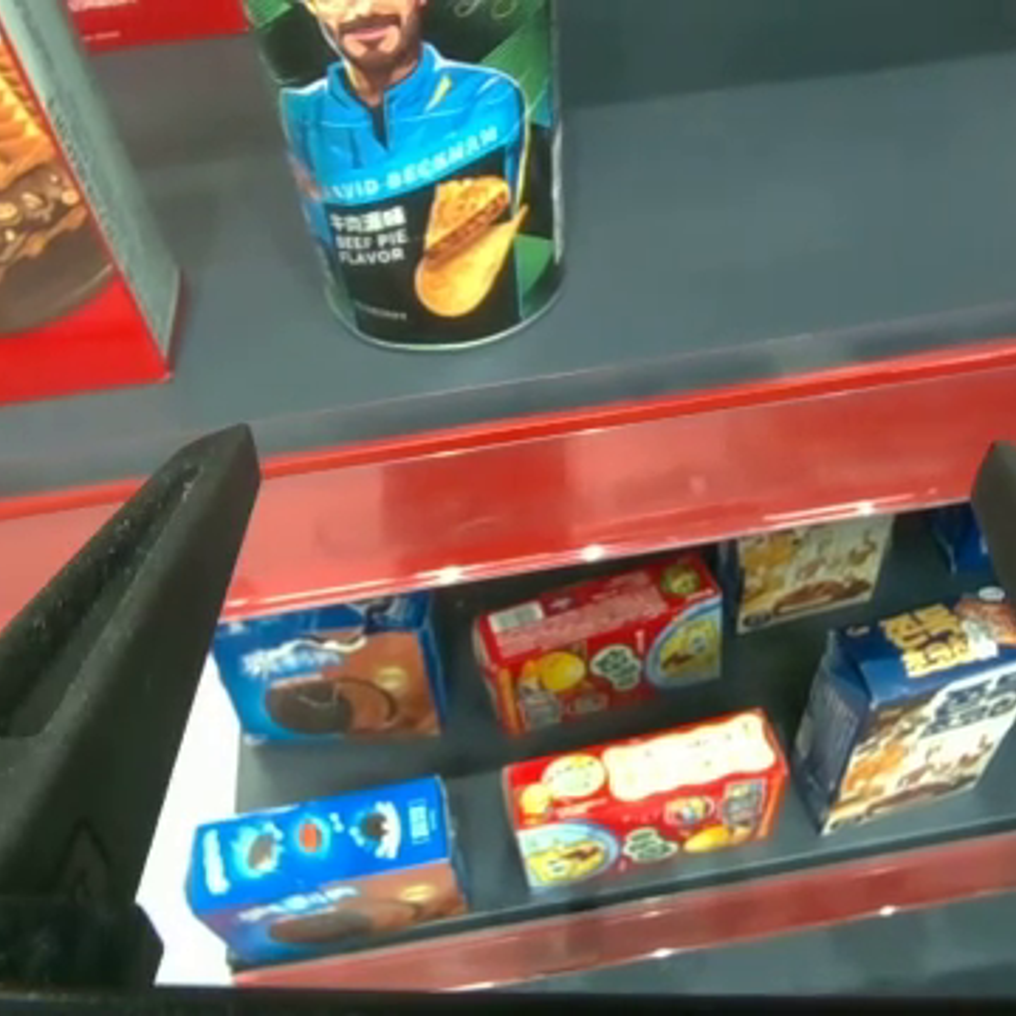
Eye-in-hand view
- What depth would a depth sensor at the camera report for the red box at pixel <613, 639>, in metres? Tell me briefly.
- 0.534 m from the camera.
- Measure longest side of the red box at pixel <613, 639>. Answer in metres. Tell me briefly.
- 0.144 m end to end.
